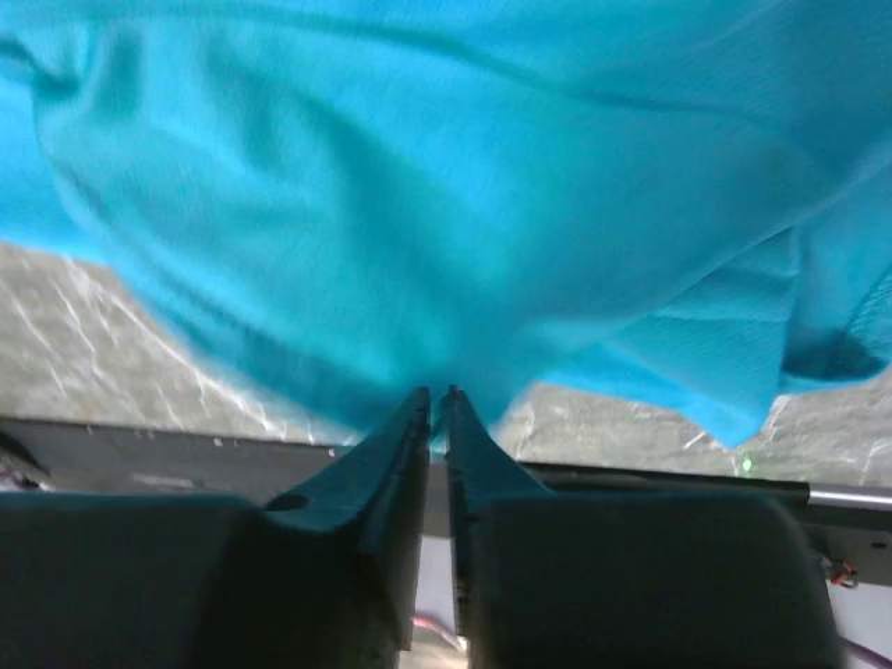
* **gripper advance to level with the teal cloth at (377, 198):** 3 cm
